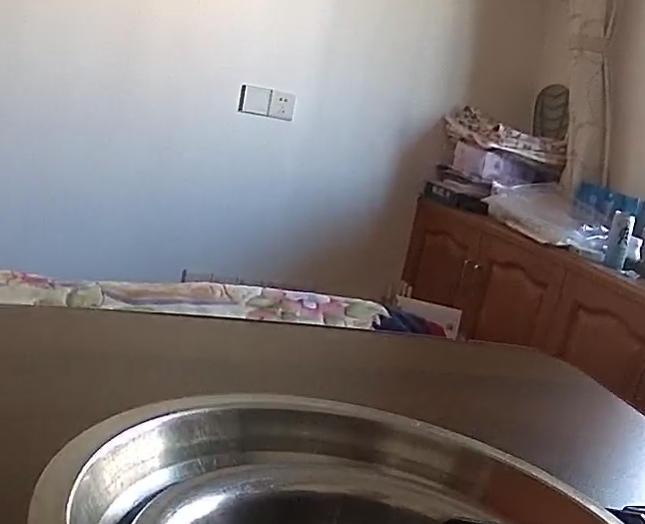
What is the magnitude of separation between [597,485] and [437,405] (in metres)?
0.118

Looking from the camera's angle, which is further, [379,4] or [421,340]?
[379,4]

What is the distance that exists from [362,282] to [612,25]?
122.3cm

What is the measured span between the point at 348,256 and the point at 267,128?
1.666 ft

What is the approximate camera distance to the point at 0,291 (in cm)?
127.9

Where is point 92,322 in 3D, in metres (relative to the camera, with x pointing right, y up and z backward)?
(-0.151, -0.039, -0.475)

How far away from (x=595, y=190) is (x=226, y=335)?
74.26 inches

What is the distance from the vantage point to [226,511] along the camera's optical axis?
0.186 metres

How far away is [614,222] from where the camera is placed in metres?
1.840

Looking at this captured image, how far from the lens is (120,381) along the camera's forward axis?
0.398 metres

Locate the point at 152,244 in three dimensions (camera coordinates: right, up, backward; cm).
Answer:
(-50.7, 5.8, -220.4)

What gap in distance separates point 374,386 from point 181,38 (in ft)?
5.975

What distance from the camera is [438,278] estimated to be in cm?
237.5

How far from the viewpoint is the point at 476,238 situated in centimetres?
221.1

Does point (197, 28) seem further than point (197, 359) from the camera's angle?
Yes

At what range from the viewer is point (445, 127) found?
249.1 cm

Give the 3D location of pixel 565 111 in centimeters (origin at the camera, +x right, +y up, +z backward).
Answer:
(83.9, 53.4, -242.1)

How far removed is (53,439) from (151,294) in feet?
3.726

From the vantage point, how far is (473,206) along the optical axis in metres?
2.269

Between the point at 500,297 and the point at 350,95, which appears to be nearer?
the point at 500,297

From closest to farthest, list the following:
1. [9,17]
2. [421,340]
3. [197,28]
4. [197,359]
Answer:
[197,359] → [421,340] → [9,17] → [197,28]

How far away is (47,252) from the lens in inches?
81.82

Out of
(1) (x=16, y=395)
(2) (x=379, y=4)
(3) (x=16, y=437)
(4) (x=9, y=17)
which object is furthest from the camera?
(2) (x=379, y=4)
